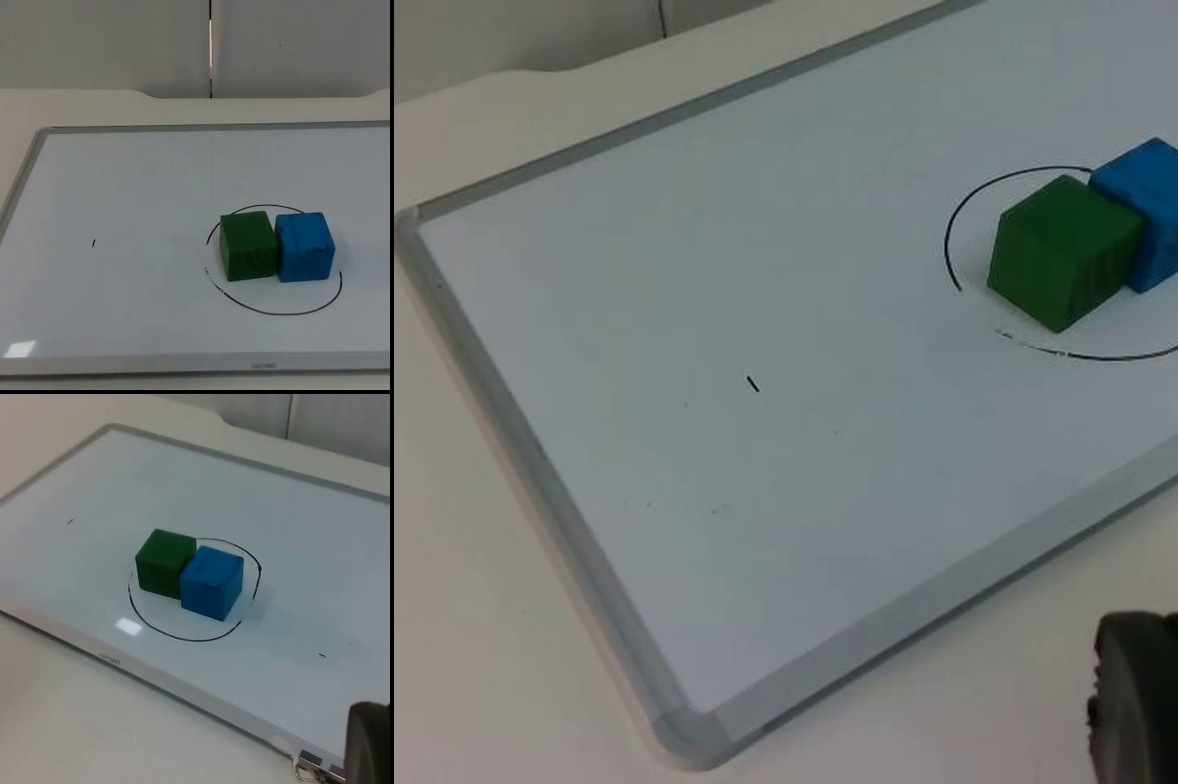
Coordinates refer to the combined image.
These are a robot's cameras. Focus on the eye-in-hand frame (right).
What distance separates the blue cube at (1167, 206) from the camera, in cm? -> 50.0 cm
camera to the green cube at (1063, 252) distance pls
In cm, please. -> 48.5 cm
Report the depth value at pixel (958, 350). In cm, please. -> 51.4 cm
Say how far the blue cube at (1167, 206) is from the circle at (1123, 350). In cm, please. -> 7.3 cm
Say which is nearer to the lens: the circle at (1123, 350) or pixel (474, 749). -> Pixel (474, 749)
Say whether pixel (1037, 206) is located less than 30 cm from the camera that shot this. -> No
